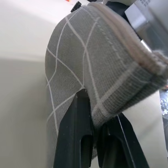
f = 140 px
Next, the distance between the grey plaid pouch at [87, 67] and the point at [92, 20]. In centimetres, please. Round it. My estimate is 3 centimetres.
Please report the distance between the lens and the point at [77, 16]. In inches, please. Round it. Close to 4 inches.
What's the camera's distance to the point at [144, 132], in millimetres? Depth: 247 millimetres.
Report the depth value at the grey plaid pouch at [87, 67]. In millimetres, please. Looks like 80 millimetres.
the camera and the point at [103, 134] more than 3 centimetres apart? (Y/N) Y
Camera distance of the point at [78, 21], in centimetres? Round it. It's 10 centimetres away.
